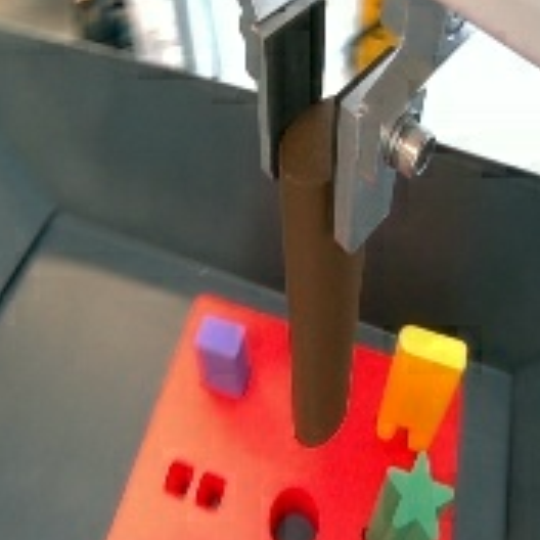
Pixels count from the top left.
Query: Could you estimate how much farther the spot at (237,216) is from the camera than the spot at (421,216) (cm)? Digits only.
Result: 6.6
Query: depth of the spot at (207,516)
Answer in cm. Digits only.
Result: 34.1
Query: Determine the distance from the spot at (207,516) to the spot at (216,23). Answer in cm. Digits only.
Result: 34.2
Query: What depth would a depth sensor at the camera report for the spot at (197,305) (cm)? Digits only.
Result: 42.1
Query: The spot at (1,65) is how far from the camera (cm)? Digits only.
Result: 46.3
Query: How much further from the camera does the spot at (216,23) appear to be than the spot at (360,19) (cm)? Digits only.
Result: 8.6
